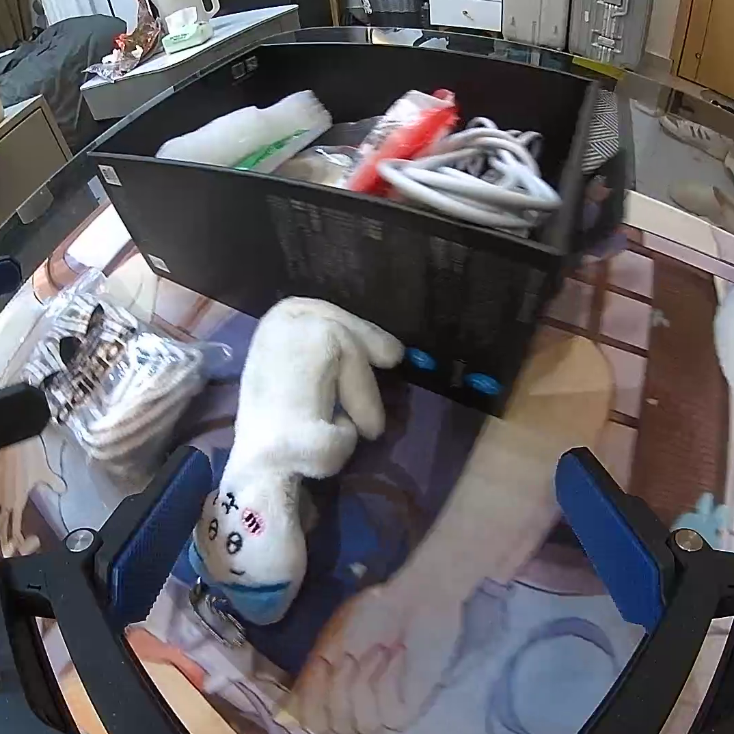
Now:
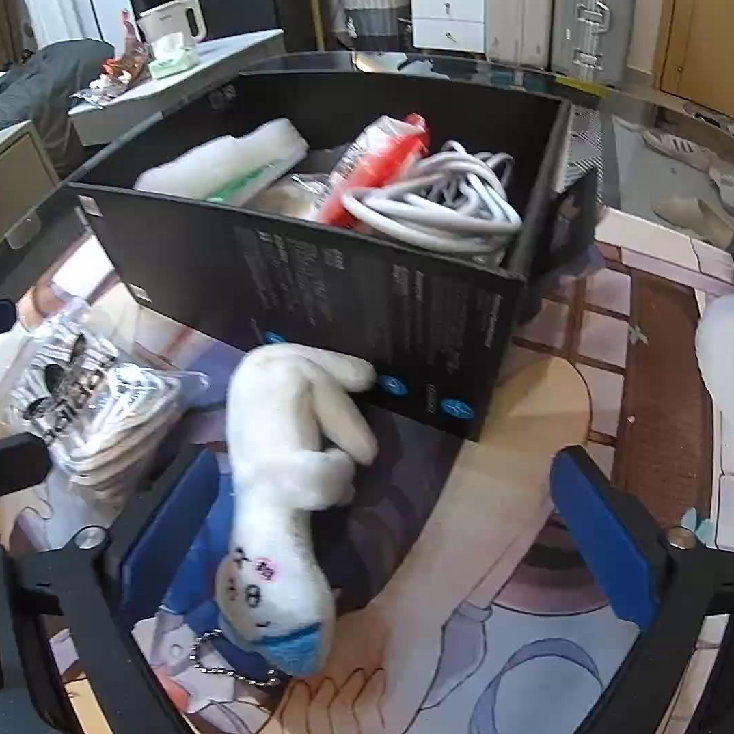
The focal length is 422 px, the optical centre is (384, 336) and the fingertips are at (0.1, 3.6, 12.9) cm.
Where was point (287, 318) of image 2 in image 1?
[316, 290]
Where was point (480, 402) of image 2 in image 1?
[507, 378]
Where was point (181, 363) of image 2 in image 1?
[201, 334]
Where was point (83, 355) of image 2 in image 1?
[100, 327]
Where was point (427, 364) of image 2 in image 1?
[458, 339]
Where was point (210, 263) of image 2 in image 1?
[236, 232]
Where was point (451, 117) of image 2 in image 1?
[479, 94]
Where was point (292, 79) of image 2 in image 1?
[315, 51]
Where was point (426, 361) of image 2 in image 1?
[458, 336]
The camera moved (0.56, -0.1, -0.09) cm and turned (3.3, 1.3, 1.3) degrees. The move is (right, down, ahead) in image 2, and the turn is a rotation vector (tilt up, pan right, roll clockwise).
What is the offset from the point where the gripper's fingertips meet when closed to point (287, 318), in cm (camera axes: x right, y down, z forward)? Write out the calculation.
Same point in image 1: (316, 290)
Lens distortion: small
Corrected for the turn = (316, 290) rotated by (-3.3, -1.3, -1.3) degrees = (306, 316)
Shift in x = 306 - 287 = 19 px
Pixels from centre = 306 - 384 = -78 px
Depth = (focal length * move right - pixels from centre * move ahead) / shift = (422 * 0.56 - (-78) * (-0.09)) / 19 = (236.32 - 7.02) / 19 = 229.3 / 19 = 12.1 cm
Right of the camera = (x - centre x) * depth / focal length = (287 - 384) * 12.1 / 422 = -2.8 cm
Down from the camera = (y - centre y) * depth / focal length = (318 - 336) * 12.1 / 422 = -0.5 cm
From the fingertips = (right, down, depth) - fingertips = (-2.8, -0.5, 12.1) - (0.1, 3.6, 12.9) = (-2.9, -4.1, -0.8) cm
Between the fingers? no
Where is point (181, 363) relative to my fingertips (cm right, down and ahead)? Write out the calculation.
Same point in image 1: (201, 334)
Lens distortion: too large to triangulate
Depth by eye: about 16.3 cm
Right of the camera: about -8.6 cm
Down from the camera: about 1.2 cm
From the fingertips = (right, down, depth) - fingertips = (-8.6, 1.2, 16.3) - (0.1, 3.6, 12.9) = (-8.7, -2.4, 3.4) cm
Between the fingers? no
